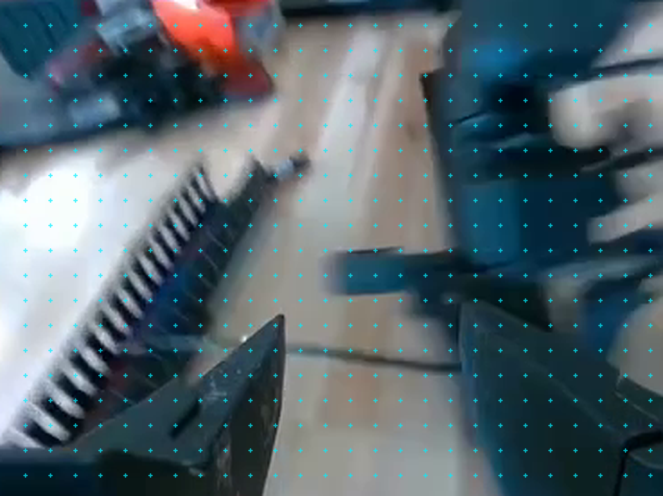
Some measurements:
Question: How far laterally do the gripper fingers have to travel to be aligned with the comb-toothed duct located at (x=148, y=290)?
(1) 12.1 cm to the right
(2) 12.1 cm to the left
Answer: (2) 12.1 cm to the left

